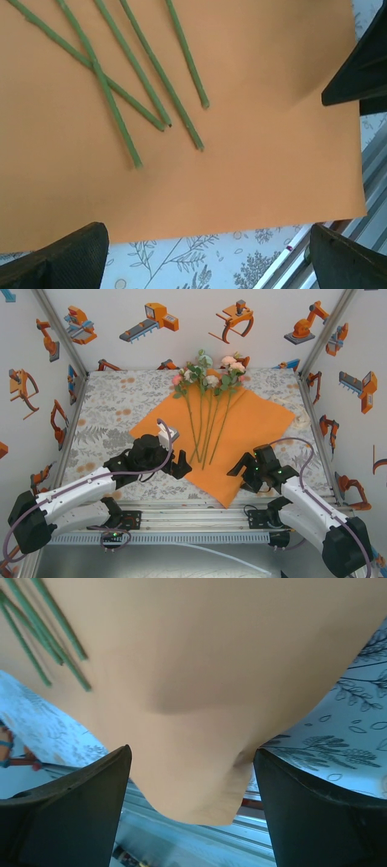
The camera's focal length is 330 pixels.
Input: In this image, is the stems @ [99, 72] less than 8 centimetres from the tips of the fingers? Yes or no?
Output: No
